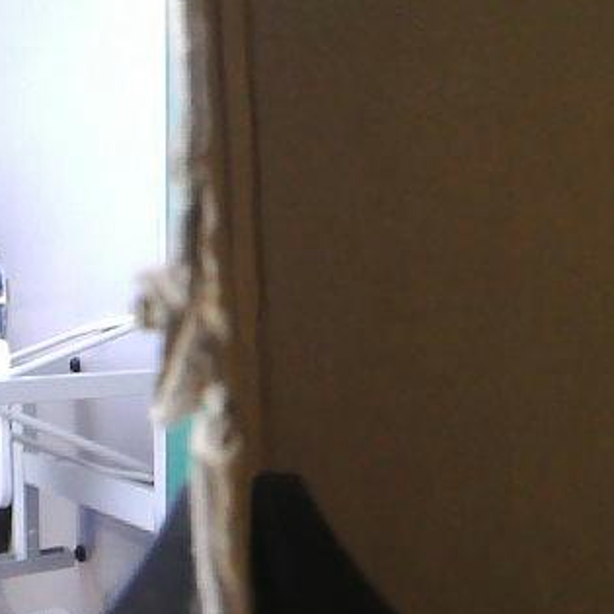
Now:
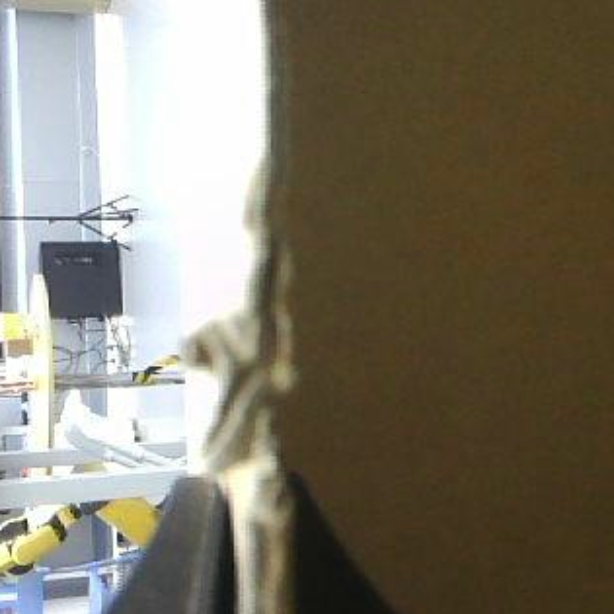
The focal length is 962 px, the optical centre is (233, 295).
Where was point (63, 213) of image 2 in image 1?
out of view
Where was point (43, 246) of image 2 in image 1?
out of view
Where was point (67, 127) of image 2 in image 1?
out of view
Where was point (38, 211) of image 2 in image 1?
out of view
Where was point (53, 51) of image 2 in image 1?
out of view
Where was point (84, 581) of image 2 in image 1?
out of view
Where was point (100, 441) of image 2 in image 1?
out of view
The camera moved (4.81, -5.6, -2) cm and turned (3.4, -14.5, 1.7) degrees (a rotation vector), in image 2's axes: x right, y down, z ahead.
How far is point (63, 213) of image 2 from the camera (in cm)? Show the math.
Same point in image 1: out of view, so can't triangulate
Depth by eye ≈ 587.1 cm
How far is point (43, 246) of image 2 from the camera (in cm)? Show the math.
Same point in image 1: out of view, so can't triangulate
Depth by eye ≈ 573.5 cm
